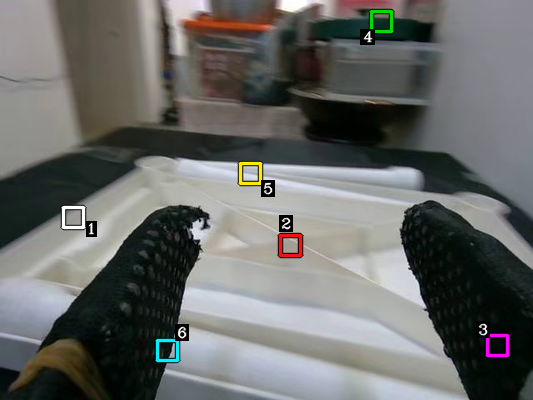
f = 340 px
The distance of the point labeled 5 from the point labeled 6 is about 0.427 m.
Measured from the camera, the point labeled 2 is 0.349 m away.
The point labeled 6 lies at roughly 0.076 m from the camera.
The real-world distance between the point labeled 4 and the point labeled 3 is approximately 0.943 m.
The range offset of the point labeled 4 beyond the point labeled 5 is 0.348 m.
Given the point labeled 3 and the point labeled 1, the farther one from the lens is the point labeled 1.
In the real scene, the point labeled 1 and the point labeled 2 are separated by 0.240 m, point to point.
